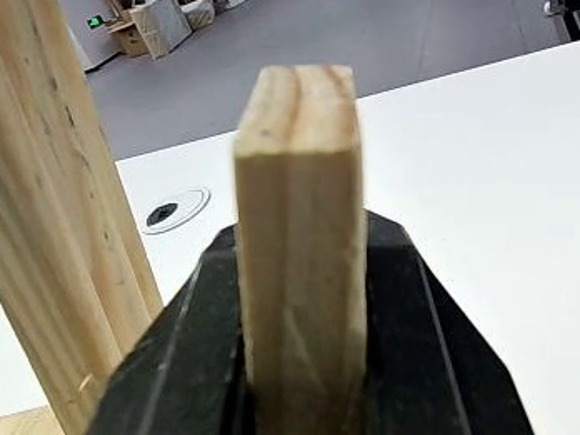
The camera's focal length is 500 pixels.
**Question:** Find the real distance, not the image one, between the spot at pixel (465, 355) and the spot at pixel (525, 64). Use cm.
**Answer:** roughly 36.0 cm

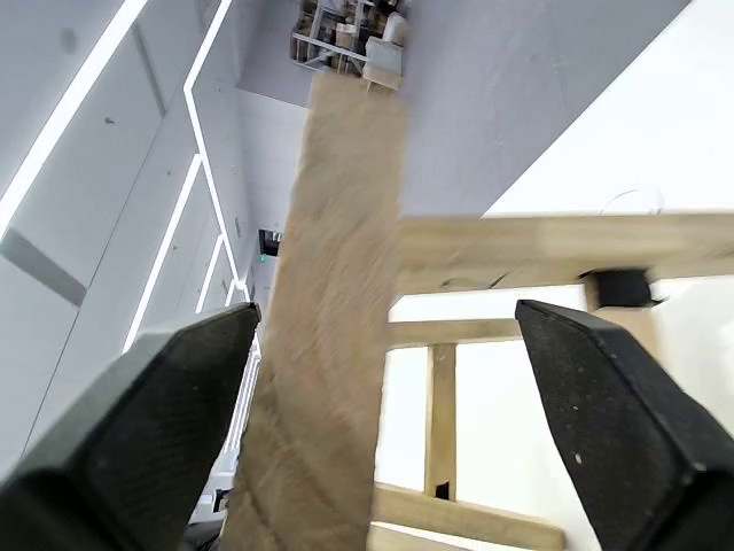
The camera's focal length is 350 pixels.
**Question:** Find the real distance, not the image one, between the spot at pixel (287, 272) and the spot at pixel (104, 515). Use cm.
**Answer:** roughly 5.4 cm

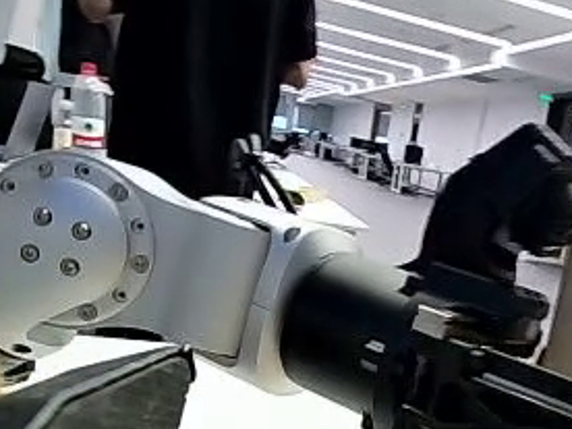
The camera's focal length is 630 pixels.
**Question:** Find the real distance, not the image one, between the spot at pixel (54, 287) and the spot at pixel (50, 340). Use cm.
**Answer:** roughly 3.1 cm

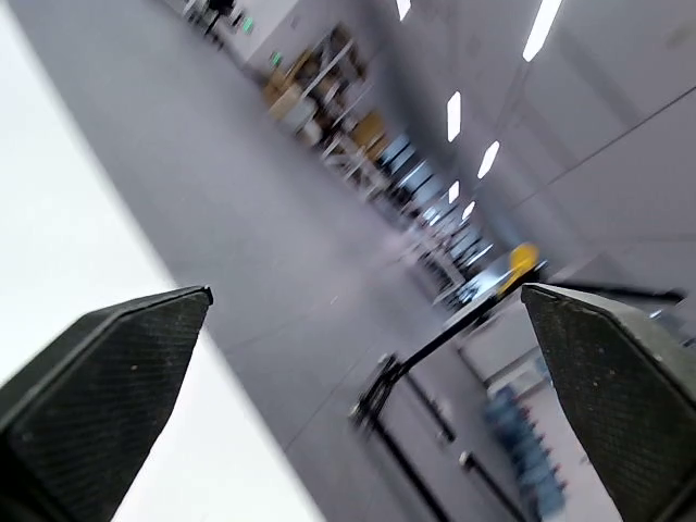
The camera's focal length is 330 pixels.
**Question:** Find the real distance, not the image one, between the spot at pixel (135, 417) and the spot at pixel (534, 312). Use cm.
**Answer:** roughly 10.3 cm

